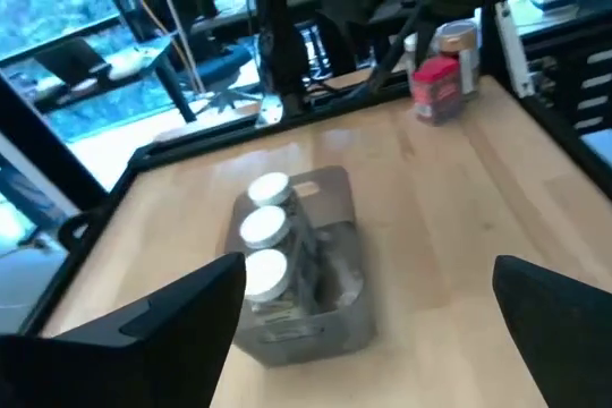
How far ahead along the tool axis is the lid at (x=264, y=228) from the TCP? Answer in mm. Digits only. 211
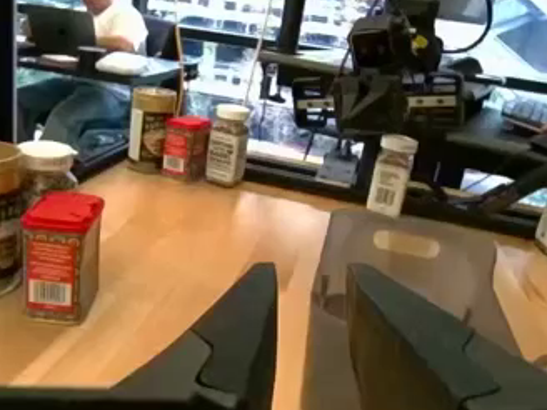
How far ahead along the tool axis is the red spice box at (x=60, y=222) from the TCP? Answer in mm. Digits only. 253
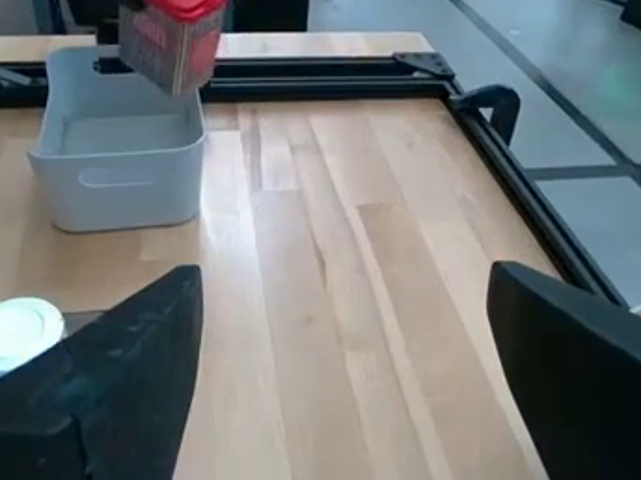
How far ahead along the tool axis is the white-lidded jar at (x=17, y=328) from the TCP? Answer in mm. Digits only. 145
